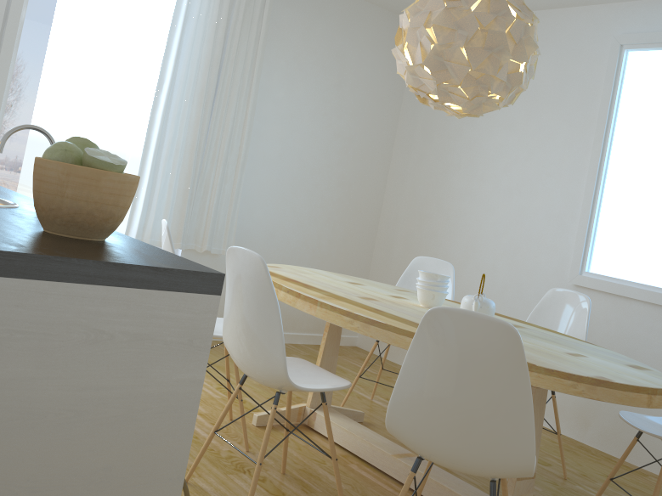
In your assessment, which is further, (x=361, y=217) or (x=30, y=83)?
(x=361, y=217)

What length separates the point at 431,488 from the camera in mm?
3137

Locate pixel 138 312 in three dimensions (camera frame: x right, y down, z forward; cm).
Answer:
(-32, 11, 129)

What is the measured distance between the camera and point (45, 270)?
1186mm

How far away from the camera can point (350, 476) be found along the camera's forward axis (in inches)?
129

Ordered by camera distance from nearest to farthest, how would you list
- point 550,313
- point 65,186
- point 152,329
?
point 152,329 < point 65,186 < point 550,313

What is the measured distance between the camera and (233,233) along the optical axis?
5.26m

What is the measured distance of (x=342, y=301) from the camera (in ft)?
10.2

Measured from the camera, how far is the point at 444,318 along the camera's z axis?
205 cm

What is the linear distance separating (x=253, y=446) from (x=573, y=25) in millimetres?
3380

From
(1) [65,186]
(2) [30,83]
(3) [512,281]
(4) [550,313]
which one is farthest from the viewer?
(3) [512,281]

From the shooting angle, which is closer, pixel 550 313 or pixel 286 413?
pixel 286 413

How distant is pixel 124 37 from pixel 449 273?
2.53 m

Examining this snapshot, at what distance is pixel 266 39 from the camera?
5.16 meters

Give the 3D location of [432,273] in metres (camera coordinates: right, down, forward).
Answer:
(0.45, 0.11, 3.39)

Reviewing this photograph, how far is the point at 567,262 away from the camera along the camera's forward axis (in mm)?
4737

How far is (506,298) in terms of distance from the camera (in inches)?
200

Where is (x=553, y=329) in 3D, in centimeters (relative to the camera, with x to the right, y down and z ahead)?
(116, 42, 395)

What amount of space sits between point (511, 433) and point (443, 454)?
0.21m

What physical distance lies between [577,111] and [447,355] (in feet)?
10.5

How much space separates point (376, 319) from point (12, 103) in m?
2.84

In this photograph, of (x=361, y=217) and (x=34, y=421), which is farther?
(x=361, y=217)

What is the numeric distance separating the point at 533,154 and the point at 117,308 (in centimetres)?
419
